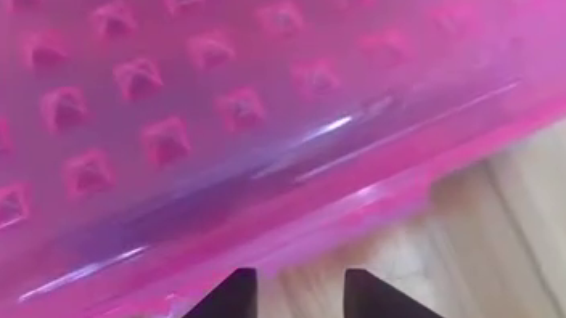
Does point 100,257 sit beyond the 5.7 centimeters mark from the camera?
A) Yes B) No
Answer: A)
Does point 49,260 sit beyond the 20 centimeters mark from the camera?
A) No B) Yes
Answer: A)
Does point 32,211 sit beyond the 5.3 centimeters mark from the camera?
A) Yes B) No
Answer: A)
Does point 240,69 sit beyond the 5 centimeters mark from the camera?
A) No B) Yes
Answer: B)
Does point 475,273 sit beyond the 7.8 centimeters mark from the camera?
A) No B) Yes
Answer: B)
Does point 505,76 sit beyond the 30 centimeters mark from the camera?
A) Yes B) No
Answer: B)
